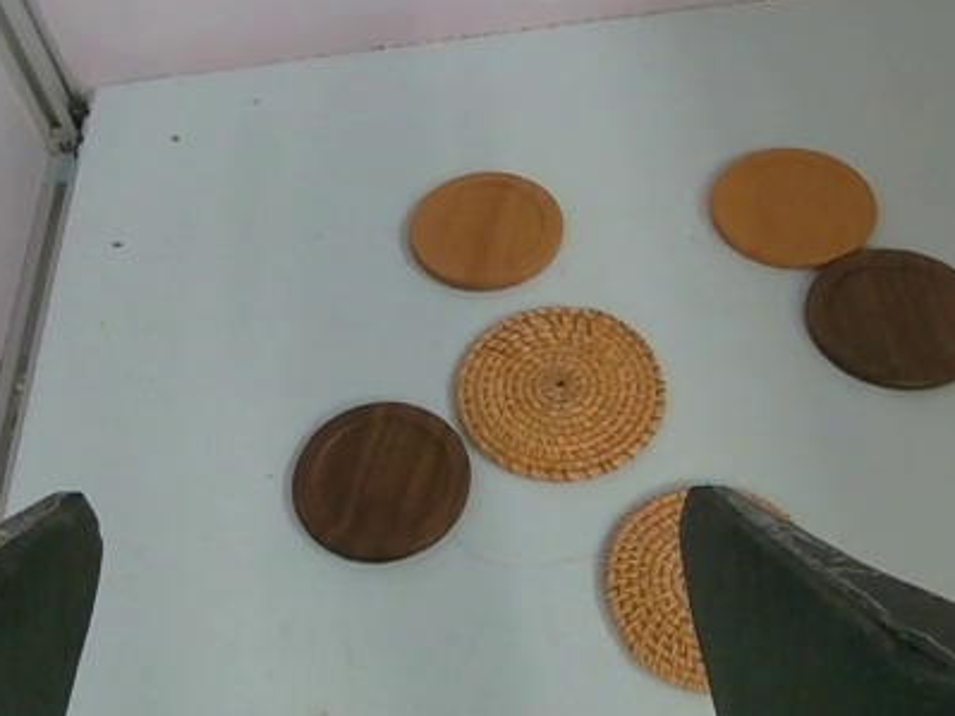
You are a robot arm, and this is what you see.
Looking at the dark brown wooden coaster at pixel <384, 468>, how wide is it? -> Approximately 88 millimeters.
